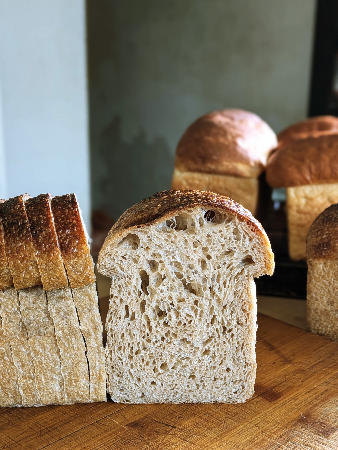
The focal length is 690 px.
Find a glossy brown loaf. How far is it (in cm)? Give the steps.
Pixel: (226, 144)
Edges: (176, 150), (276, 138)
Apparent size = sqrt((276 - 176)^2 + (150 - 138)^2) = 101 px
Actual size ≈ 10.3 cm
Distance = focal length * actual size / apparent size = 690 * 10.3 / 101 = 70.4 cm
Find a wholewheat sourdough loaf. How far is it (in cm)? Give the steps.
Pixel: (184, 300)
Edges: (173, 401), (193, 192)
Apparent size = sqrt((193 - 173)^2 + (401 - 192)^2) = 210 px
Actual size ≈ 15.1 cm
Distance = focal length * actual size / apparent size = 690 * 15.1 / 210 = 49.6 cm
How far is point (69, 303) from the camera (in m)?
0.485
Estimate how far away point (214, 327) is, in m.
0.505
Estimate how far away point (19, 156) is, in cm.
95.9
